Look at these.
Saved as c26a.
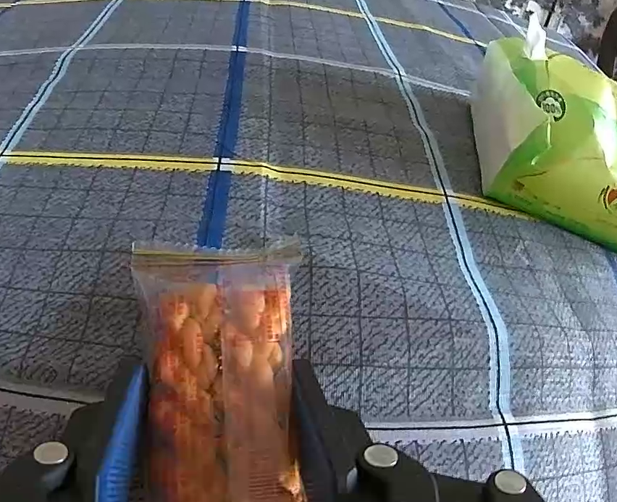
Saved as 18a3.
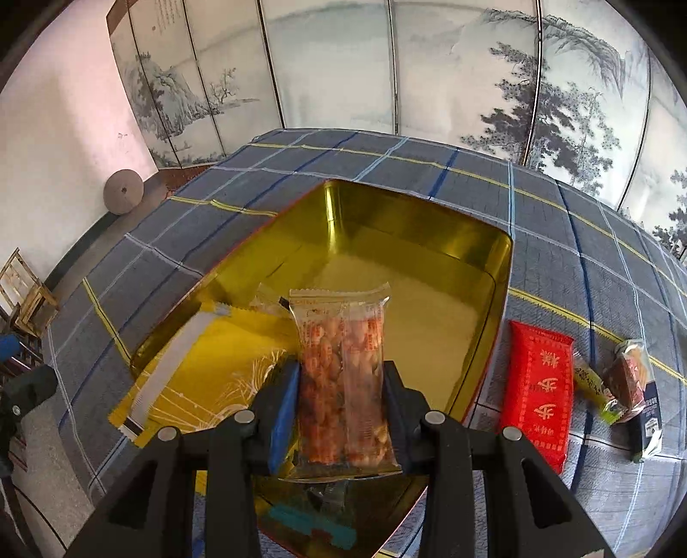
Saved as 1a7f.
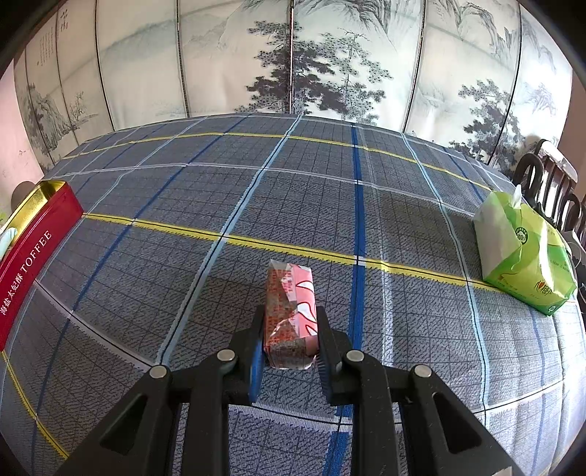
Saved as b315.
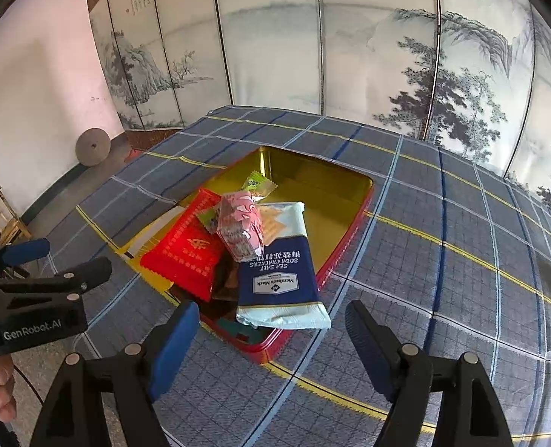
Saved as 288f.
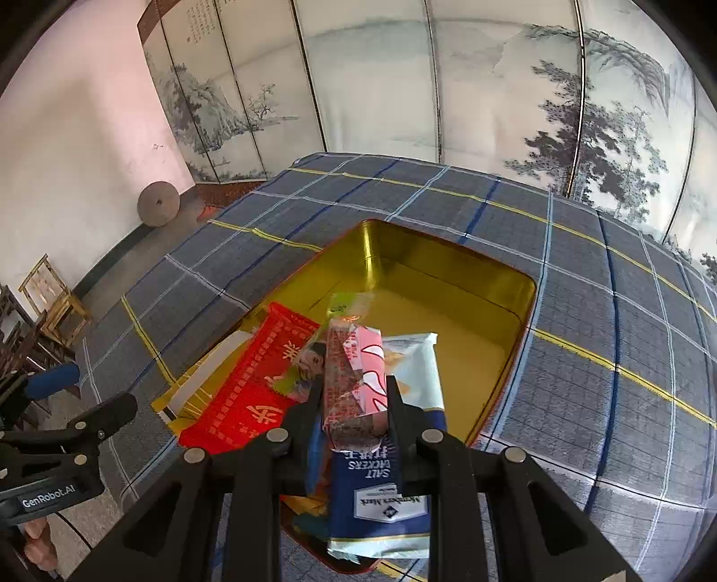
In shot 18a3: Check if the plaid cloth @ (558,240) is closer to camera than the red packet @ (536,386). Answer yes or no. No
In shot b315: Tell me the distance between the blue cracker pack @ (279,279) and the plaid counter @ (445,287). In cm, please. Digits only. 19.7
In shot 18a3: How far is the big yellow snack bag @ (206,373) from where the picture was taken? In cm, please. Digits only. 11.0
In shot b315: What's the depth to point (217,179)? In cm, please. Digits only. 28.8
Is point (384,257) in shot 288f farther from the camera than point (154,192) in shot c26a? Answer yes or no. Yes
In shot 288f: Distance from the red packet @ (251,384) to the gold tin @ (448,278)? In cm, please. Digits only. 19.8
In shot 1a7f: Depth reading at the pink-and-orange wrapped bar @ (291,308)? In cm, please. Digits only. 10.1
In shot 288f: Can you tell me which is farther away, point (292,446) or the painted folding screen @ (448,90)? painted folding screen @ (448,90)
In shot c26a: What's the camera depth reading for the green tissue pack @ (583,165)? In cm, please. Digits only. 17.5
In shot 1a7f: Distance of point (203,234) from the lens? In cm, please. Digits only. 17.2
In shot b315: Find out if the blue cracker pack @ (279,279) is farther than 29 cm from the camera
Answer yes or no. No
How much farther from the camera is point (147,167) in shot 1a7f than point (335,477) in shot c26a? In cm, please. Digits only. 18.2
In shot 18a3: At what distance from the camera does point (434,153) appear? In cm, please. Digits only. 38.7
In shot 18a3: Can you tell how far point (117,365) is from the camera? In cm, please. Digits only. 18.1
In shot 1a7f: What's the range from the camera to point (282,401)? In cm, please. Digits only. 9.7
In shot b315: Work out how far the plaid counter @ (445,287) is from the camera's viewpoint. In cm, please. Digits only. 20.1
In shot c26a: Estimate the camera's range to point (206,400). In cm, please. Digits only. 10.4
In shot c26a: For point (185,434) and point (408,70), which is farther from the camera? point (408,70)
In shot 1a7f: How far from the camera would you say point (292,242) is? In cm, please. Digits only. 16.8
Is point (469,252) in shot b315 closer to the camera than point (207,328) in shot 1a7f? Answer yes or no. No
